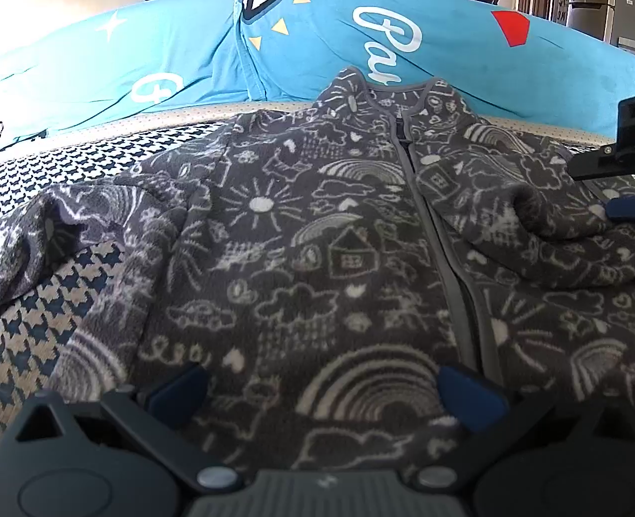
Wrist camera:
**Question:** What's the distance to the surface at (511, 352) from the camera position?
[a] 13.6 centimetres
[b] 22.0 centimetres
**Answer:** a

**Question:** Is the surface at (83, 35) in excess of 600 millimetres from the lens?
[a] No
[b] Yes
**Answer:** a

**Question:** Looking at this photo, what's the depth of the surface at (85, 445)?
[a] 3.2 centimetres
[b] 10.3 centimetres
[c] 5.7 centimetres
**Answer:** c

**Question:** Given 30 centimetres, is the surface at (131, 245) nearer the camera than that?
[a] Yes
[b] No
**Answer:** a

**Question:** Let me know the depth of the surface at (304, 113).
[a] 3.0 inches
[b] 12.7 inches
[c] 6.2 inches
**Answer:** b

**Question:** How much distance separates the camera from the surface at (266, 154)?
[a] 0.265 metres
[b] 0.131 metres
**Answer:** a

